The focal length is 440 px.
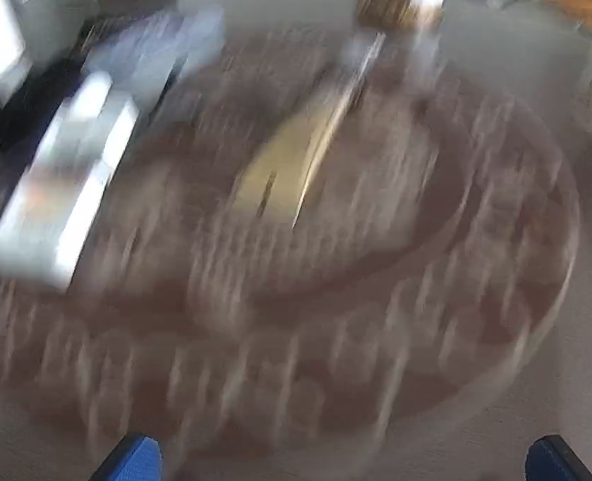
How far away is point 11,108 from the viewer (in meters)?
0.221

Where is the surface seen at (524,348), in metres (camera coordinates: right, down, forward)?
(0.078, 0.035, 0.131)

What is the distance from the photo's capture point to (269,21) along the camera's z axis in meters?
0.335

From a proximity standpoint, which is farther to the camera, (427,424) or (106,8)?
(106,8)

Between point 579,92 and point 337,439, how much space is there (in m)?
0.300

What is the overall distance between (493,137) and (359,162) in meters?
0.080

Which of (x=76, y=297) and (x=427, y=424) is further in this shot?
(x=76, y=297)

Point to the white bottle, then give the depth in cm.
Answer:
(66, 188), 16.4 cm

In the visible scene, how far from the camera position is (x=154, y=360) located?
5.35 inches

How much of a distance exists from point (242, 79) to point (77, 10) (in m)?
0.395

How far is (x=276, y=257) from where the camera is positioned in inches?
6.39

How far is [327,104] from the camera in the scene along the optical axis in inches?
8.14

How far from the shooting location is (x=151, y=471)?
0.100 m

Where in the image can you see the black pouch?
(17, 111)

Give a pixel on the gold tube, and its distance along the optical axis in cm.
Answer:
[306,146], 19.3 cm

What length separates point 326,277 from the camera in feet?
0.508

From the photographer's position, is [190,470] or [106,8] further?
[106,8]

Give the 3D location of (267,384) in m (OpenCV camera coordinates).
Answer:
(-0.009, 0.044, 0.129)

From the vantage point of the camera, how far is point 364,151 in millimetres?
204
